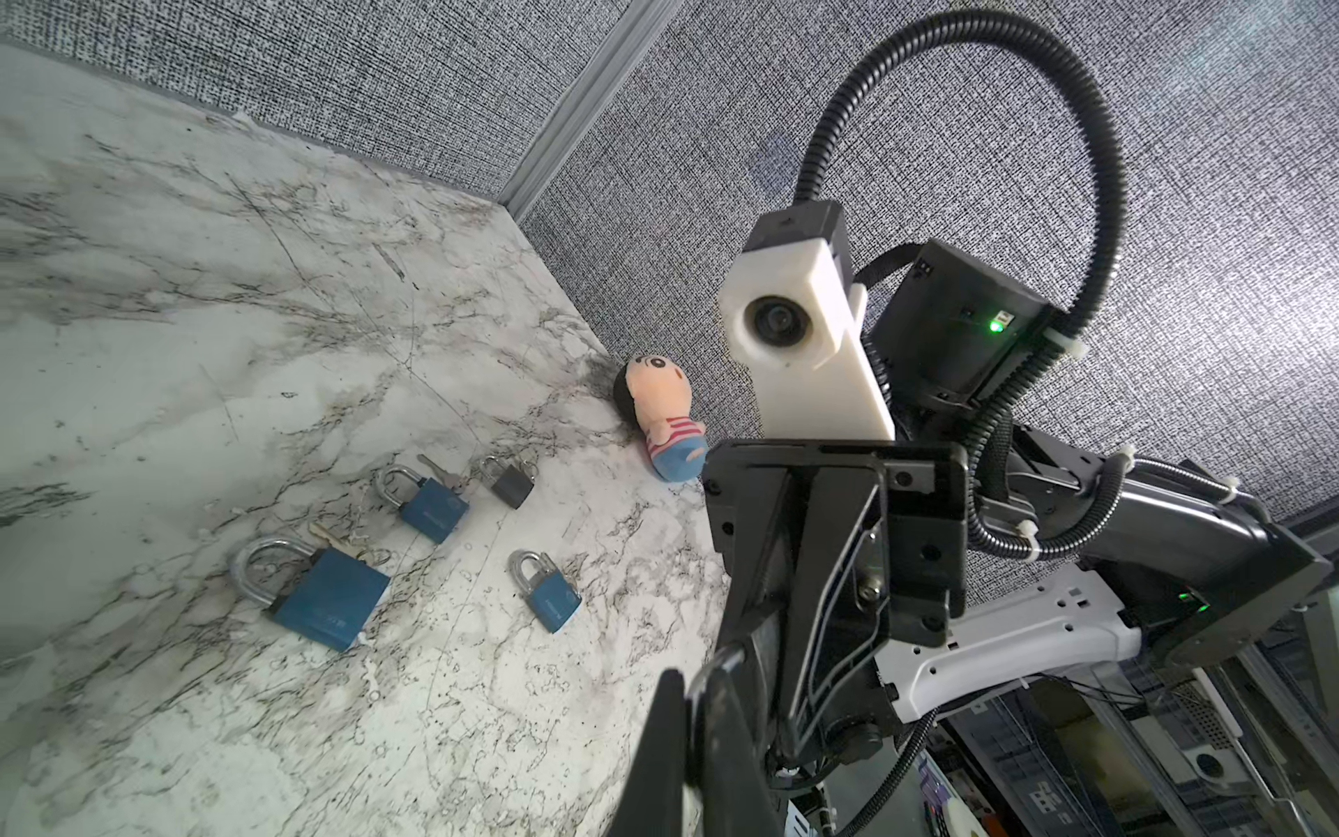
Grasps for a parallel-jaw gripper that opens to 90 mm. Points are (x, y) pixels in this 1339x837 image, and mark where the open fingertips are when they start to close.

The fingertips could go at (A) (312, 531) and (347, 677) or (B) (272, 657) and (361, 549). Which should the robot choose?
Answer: B

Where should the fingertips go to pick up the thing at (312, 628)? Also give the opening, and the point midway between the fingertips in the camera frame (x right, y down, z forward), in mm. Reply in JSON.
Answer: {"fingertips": [[277, 575], [381, 626]], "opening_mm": 60, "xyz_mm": [-206, 93, 268]}

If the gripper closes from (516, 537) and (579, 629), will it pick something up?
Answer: Yes

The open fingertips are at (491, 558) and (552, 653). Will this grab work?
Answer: No

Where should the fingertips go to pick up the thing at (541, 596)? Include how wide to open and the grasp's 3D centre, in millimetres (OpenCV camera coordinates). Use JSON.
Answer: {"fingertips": [[510, 546], [568, 635]], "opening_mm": 82, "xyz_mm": [-122, 123, 381]}

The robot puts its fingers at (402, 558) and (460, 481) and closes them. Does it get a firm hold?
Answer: Yes

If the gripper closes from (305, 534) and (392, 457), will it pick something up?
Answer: No

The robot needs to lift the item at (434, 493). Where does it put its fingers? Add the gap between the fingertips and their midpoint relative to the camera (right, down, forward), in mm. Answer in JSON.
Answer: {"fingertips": [[380, 542], [444, 468]], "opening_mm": 81, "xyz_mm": [-202, 50, 342]}

